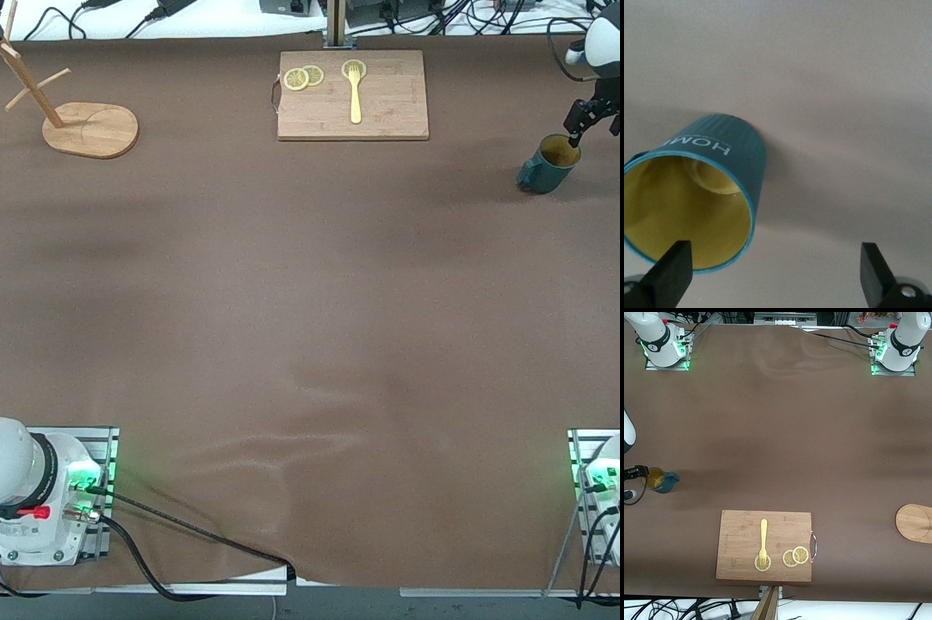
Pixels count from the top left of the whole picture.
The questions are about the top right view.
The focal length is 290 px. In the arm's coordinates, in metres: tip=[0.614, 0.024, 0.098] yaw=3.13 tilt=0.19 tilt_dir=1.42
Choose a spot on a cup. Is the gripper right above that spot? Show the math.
Cup: pixel (699, 187)
Going straight down, the gripper lands at: (788, 175)
Error right in the picture ≈ -0.078 m
Error up in the picture ≈ -0.009 m
Picture right, in the arm's axes = (cos(yaw), sin(yaw)) = (cos(3.13), sin(3.13)) = (-1.000, 0.012)
Picture up, in the arm's axes = (-sin(yaw), cos(yaw)) = (-0.012, -1.000)
Move = error right × picture right + error up × picture up = -0.078 × (-1.000, 0.012) + (-0.009) × (-0.012, -1.000) = (0.078, 0.008) m
New position = tip + move = (0.614, 0.024) + (0.078, 0.008) = (0.692, 0.032) m
Distance to move = √(0.078² + 0.008²) = 0.078 m
Lined up (within 0.02 m)? 0.078 ≥ 0.02, so no
